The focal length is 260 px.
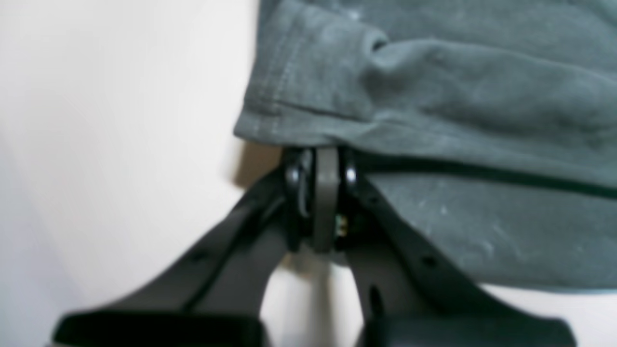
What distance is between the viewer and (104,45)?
0.125 meters

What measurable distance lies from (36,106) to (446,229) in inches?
8.12

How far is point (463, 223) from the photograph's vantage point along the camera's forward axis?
0.125 metres

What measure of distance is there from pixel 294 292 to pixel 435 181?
8.6 centimetres

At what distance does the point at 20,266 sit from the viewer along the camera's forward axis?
12.2 cm

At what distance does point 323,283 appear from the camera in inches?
4.93

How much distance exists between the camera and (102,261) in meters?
0.122

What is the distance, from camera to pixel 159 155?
0.403 ft

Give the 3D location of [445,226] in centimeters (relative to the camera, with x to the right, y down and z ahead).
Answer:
(6.2, 2.4, 12.4)

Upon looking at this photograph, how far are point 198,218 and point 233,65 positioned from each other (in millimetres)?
74

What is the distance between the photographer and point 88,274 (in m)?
0.122

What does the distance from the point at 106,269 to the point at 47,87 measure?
0.093 m

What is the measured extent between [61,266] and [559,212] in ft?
0.791

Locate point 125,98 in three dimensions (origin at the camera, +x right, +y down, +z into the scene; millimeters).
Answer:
(-90, -37, 124)

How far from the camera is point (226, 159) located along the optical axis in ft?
0.405

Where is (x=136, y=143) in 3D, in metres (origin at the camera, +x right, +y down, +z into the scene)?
(-0.084, -0.016, 0.124)

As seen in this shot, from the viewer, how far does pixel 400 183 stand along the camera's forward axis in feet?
0.411

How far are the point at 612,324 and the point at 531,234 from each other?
0.248 ft
